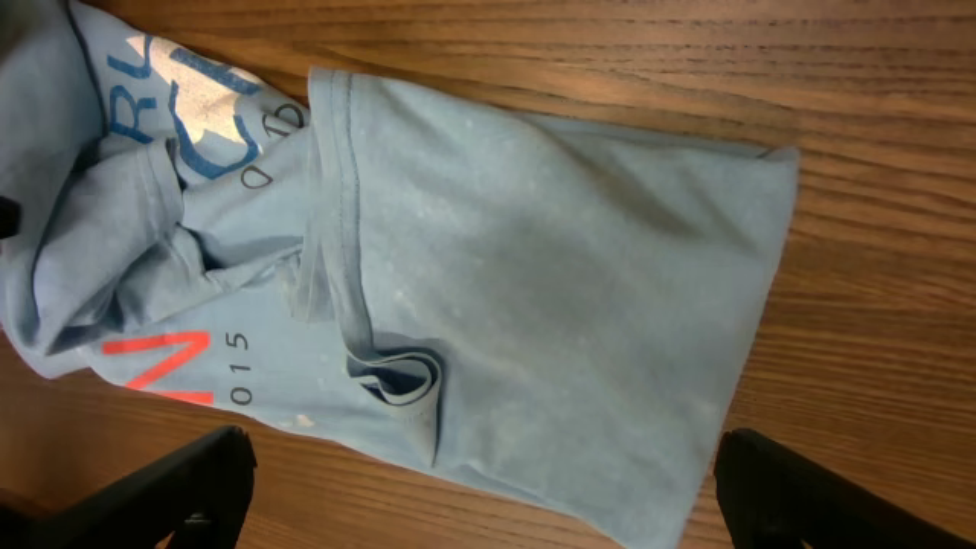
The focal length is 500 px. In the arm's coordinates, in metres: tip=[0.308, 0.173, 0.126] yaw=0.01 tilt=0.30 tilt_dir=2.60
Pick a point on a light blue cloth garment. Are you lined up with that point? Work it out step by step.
Light blue cloth garment: at (435, 276)
Where the gripper would land: (562, 271)
Error right in the image ≈ -0.056 m
Error up in the image ≈ -0.003 m
Image right, in the arm's axes = (cos(yaw), sin(yaw)) = (cos(0.01), sin(0.01)) = (1.000, 0.010)
Image up, in the arm's axes = (-sin(yaw), cos(yaw)) = (-0.010, 1.000)
Move = error right × image right + error up × image up = -0.056 × (1.000, 0.010) + (-0.003) × (-0.010, 1.000) = (-0.056, -0.004) m
Goal = tip + move = (0.308, 0.173) + (-0.056, -0.004) = (0.252, 0.169) m
Distance to move = √((-0.056)² + (-0.004)²) = 0.056 m
Lined up (within 0.02 m)? 0.056 ≥ 0.02, so no
